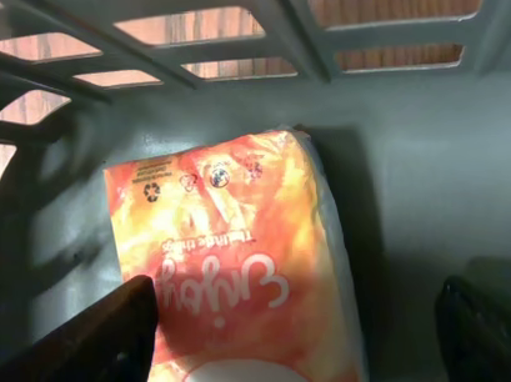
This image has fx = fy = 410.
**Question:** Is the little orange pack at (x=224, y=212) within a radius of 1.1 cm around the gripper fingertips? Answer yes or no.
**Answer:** no

